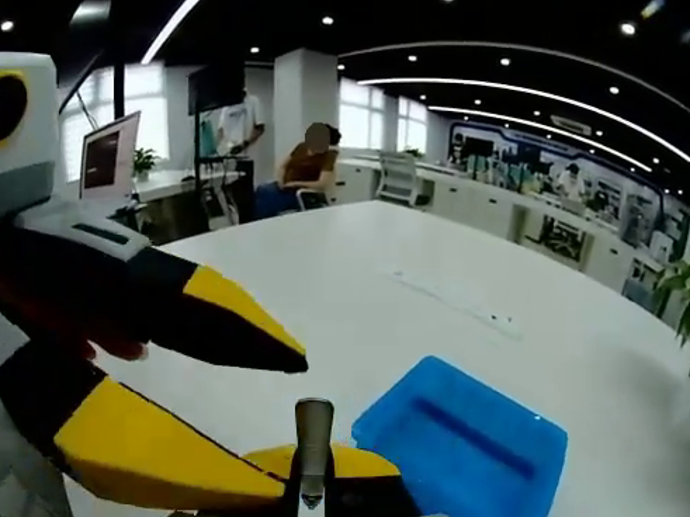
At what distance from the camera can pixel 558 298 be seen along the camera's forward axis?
533 mm

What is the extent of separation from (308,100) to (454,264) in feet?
12.21

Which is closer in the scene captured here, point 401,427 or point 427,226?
point 401,427

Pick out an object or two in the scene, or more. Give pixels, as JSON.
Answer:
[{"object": "tweezers", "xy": [314, 437]}]

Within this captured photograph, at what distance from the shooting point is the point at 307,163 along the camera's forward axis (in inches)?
79.69

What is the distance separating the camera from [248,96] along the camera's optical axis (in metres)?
2.15

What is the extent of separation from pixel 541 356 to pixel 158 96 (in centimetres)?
437.8

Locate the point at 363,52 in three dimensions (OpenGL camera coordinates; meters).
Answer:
(0.336, 2.828, -3.344)

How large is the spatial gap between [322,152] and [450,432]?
2003 millimetres

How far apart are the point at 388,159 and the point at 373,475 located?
2857 mm

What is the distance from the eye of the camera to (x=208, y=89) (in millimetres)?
1507

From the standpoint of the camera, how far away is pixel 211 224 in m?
2.18

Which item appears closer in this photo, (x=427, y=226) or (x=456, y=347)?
(x=456, y=347)

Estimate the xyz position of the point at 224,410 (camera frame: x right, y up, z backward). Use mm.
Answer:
(-114, -145, -240)

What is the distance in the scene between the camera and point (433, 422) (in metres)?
0.24

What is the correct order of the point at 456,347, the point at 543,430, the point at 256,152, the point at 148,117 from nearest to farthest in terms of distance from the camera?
the point at 543,430, the point at 456,347, the point at 148,117, the point at 256,152

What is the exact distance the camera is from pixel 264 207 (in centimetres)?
201.5

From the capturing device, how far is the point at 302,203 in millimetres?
2032
